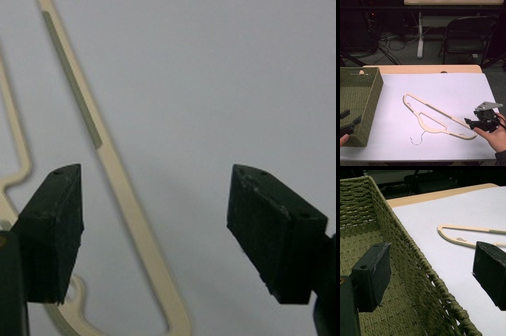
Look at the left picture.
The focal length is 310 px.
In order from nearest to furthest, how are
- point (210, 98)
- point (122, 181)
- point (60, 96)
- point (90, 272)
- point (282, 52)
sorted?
point (90, 272), point (122, 181), point (60, 96), point (210, 98), point (282, 52)

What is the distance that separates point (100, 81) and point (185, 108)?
73 mm

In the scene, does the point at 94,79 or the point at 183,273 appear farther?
the point at 94,79

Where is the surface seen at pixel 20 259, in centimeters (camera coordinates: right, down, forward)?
(-3.0, 1.9, 5.9)

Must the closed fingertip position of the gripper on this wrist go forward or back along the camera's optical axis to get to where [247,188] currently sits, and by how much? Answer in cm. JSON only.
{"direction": "back", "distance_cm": 2.4}

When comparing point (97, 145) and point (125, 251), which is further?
point (97, 145)

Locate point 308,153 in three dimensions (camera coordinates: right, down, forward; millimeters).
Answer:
(105, -11, 244)

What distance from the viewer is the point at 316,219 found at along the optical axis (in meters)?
0.07

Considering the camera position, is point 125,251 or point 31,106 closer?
point 125,251

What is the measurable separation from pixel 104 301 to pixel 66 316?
2.3 centimetres

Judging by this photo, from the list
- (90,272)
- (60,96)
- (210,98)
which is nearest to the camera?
(90,272)

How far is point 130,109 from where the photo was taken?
0.778 feet

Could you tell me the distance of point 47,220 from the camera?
0.223ft

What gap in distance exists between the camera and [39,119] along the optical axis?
220 millimetres

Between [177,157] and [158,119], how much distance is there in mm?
35

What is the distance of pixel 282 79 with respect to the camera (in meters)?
0.28

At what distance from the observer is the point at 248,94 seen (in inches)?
10.31

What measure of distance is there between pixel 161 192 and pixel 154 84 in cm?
9.5

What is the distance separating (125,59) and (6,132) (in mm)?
117

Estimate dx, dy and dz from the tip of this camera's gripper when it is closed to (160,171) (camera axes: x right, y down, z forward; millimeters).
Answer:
(-1, -4, 105)

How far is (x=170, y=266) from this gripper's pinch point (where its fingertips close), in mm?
94

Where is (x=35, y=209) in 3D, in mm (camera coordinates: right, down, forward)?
(-32, 10, 71)

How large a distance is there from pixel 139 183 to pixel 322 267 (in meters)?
0.15

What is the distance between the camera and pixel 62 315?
16.7 cm

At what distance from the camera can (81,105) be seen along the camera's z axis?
23.1 centimetres

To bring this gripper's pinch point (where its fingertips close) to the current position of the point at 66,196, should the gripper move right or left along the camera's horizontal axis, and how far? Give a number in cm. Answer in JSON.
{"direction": "left", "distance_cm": 2.2}

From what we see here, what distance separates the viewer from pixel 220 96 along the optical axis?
0.26 metres
